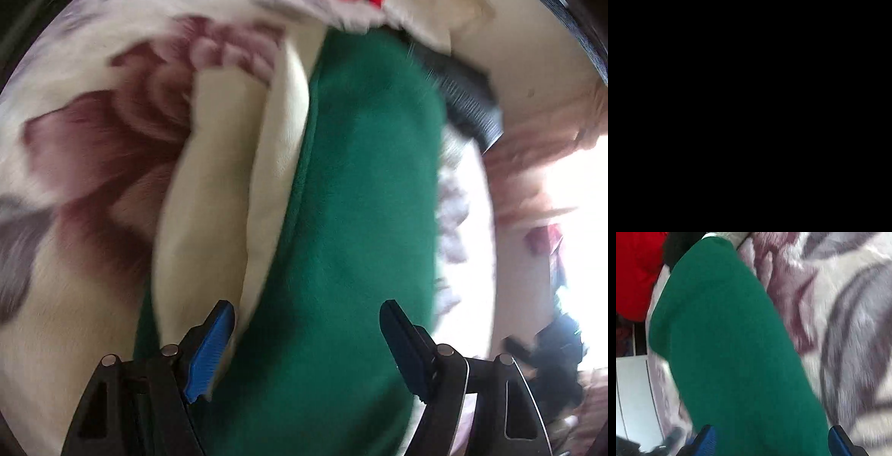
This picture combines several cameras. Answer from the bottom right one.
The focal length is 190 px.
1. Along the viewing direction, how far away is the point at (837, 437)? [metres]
0.090 metres from the camera.
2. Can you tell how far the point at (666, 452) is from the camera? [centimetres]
Roughly 27.7 centimetres from the viewpoint.
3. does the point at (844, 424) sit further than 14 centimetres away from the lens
yes
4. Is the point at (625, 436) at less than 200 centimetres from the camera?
yes
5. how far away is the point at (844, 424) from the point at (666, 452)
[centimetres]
31.1 centimetres
